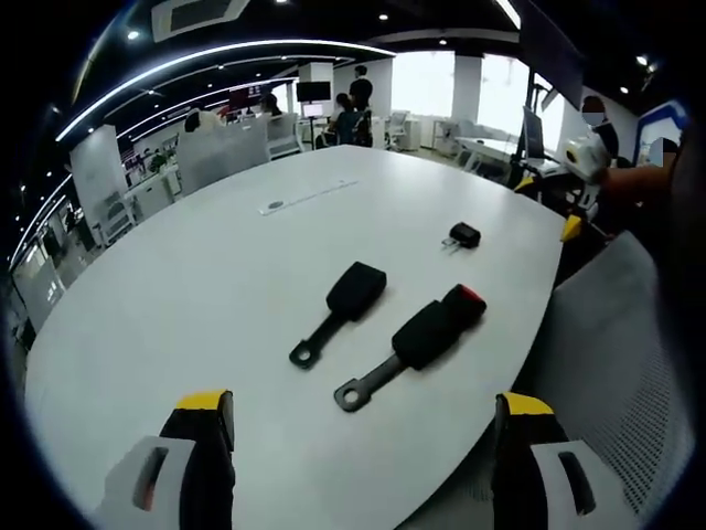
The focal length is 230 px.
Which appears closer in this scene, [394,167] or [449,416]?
[449,416]

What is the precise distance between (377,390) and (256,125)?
1.282m

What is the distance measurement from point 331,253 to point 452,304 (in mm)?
210

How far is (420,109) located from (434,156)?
1284mm

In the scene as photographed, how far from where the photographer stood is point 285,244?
15.93 inches

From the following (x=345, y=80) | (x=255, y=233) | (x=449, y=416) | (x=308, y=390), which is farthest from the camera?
(x=345, y=80)

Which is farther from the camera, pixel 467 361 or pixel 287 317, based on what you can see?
pixel 287 317

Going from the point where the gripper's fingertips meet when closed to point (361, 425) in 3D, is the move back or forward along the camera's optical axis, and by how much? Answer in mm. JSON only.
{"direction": "forward", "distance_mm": 76}

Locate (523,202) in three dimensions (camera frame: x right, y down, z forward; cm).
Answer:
(51.6, -25.3, 59.5)

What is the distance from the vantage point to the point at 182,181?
2.508 ft

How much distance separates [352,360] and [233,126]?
1.223 metres

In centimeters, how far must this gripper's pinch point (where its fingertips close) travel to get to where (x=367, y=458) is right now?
11.3

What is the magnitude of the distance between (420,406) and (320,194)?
1.749ft

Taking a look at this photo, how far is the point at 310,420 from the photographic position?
0.194 m

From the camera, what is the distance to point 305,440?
0.586ft

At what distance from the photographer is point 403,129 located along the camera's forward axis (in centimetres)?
371.0

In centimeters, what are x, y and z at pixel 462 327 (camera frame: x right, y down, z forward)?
(11.2, 5.2, 24.4)

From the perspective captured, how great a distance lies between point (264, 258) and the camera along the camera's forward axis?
37.7 centimetres

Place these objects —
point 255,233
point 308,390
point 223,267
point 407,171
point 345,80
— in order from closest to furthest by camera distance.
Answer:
point 308,390 < point 223,267 < point 255,233 < point 407,171 < point 345,80

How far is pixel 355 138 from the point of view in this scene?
2415 mm

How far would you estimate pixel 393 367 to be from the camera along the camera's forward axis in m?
0.231

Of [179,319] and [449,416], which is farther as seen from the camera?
[179,319]

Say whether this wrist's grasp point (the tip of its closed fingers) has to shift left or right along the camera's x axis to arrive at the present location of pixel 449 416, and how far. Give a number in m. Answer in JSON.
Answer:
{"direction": "right", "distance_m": 0.081}

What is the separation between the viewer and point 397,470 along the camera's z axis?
157 millimetres

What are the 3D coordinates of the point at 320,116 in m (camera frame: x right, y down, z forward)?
(-0.702, -2.690, 3.085)

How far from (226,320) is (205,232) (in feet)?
1.035

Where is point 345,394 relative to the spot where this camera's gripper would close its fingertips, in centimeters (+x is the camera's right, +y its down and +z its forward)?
(-2.1, 5.4, 9.7)
